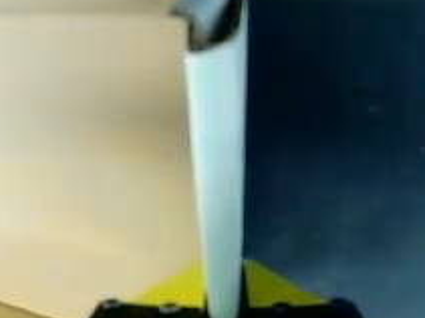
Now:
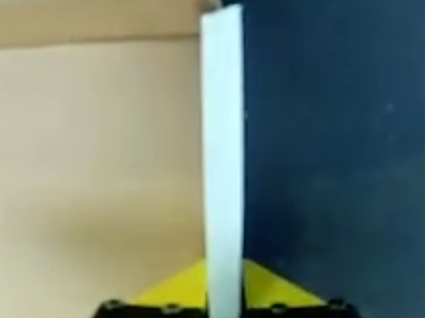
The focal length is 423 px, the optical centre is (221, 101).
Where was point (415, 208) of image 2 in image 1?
[393, 211]
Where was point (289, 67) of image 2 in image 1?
[267, 58]
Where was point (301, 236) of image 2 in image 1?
[270, 218]
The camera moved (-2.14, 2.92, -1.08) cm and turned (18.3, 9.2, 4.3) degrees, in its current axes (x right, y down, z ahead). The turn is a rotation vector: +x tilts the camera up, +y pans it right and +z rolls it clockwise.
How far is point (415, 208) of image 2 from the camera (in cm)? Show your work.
Same point in image 1: (393, 211)
Lens distortion: too large to triangulate
Depth by eye ≈ 10.8 cm
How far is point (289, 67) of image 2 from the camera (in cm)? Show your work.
Same point in image 1: (267, 58)
Lens distortion: small
With the camera's turn undone = (267, 58) rotated by (-18.3, -9.2, -4.3) degrees = (200, 194)
Parallax in y = 194 − 67 = 127 px
Pixels from centre = 194 − 101 = 93 px
Depth = (focal length × move down − pixels from centre × move ahead) ÷ parallax = (423 × 2.92 − 93 × (-1.08)) ÷ 127 = (1235.16 − (-100.44)) ÷ 127 = 1335.6 ÷ 127 = 10.5 cm
